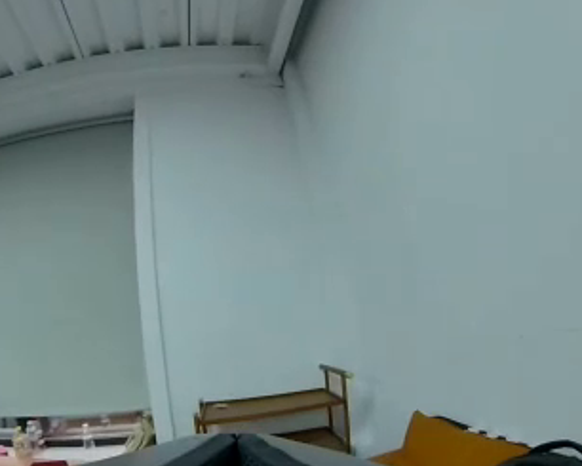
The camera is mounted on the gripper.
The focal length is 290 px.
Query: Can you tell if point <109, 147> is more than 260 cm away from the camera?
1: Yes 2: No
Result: 2
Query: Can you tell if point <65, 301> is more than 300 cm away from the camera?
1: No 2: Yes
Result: 1
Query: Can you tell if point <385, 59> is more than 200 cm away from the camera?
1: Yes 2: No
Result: 2
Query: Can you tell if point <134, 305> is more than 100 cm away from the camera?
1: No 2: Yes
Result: 2
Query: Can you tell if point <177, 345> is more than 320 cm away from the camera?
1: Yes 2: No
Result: 2
